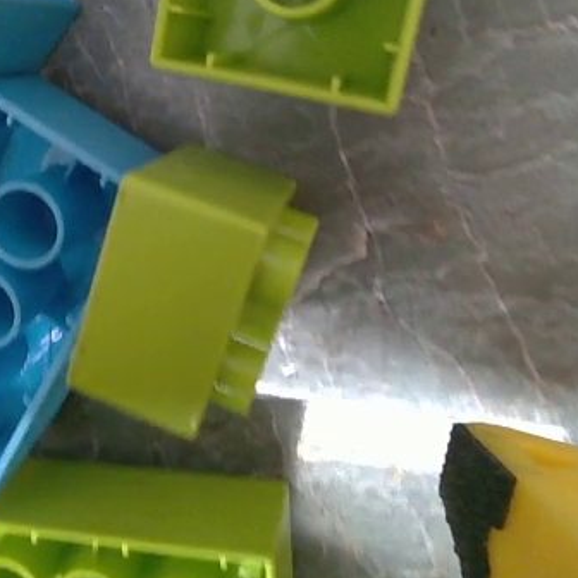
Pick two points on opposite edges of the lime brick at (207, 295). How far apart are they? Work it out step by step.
Physical size: about 2.5 cm
Edges: (100, 257), (278, 321)
Apparent size = sqrt((278 - 100)^2 + (321 - 257)^2) = 189 px
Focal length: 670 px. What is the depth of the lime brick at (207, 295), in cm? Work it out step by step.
Depth = focal length * physical size / apparent size = 670 * 2.5 / 189 = 8.9 cm
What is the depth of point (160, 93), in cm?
11.2
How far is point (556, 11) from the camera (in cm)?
9.5
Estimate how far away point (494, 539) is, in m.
0.079
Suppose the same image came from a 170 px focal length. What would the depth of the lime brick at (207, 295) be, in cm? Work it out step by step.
Depth = focal length * physical size / apparent size = 170 * 2.5 / 189 = 2.2 cm
